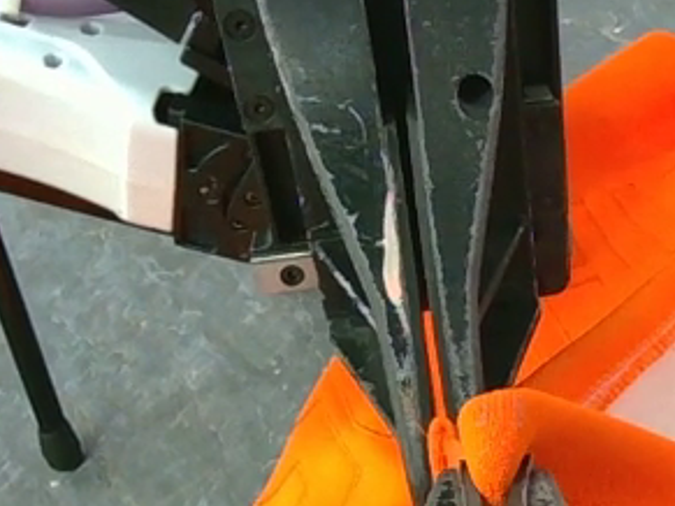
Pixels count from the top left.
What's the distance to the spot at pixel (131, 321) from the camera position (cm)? 60.5 cm
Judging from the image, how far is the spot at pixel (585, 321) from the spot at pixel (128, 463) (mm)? 248 mm
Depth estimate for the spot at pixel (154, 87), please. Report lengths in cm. 33.0 cm
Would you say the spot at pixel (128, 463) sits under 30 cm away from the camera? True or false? false
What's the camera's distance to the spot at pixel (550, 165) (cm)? 23.0 cm
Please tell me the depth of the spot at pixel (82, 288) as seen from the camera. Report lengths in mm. 658 mm
